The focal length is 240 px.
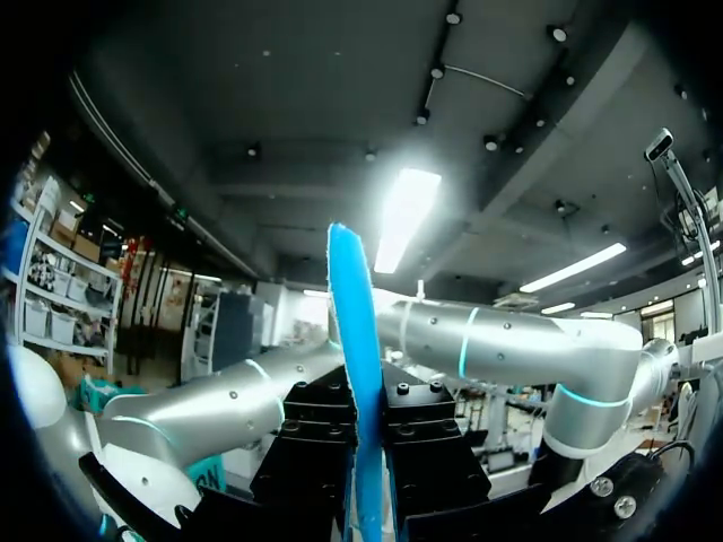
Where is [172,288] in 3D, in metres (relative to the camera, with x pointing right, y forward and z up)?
(-3.760, 3.437, -0.206)

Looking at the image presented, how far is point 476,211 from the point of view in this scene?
2.247 metres

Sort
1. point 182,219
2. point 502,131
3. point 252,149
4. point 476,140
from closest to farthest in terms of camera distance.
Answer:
point 502,131, point 476,140, point 252,149, point 182,219

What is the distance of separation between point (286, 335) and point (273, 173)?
3276 mm

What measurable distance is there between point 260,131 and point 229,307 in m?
1.655

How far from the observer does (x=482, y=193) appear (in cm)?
213.3

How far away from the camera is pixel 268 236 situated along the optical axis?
3.869 m

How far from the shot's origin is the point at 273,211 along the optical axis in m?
3.117

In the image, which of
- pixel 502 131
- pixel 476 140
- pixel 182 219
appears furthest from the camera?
pixel 182 219

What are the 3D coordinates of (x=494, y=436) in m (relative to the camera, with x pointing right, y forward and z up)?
(1.032, 1.439, -1.303)

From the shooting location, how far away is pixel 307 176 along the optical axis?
2.342 metres

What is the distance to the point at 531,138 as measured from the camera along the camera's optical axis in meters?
1.213

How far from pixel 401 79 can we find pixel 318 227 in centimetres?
247.2

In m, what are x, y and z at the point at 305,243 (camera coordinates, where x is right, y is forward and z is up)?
(-1.072, 3.963, 0.588)

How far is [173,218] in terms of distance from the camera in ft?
8.157

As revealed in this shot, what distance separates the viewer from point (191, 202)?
7.228 ft

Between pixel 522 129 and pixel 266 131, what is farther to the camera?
pixel 266 131

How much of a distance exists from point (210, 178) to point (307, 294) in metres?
3.017

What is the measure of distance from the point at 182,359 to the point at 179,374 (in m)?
0.349

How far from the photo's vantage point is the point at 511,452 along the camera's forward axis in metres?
1.247

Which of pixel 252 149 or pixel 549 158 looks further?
pixel 252 149

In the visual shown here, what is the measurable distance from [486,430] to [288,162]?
336.7cm

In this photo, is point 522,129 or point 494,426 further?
point 494,426
